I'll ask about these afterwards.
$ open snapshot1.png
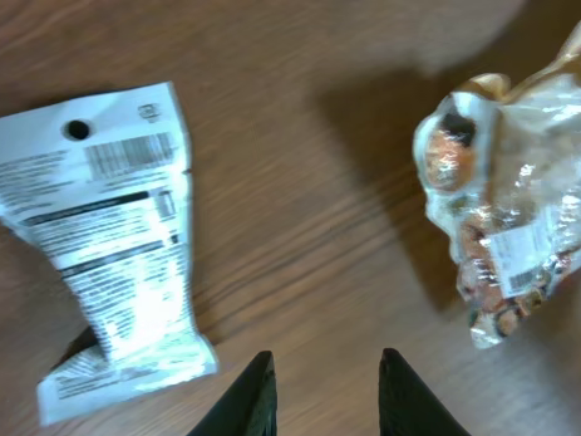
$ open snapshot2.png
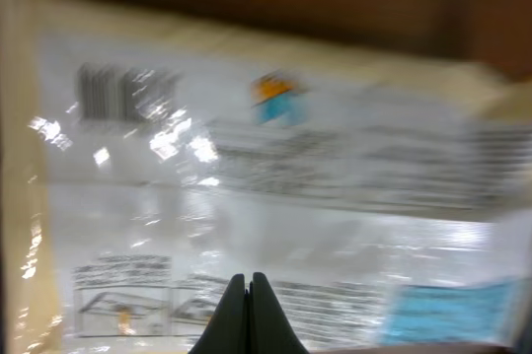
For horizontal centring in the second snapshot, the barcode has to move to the right.
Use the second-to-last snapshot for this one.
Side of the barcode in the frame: left.
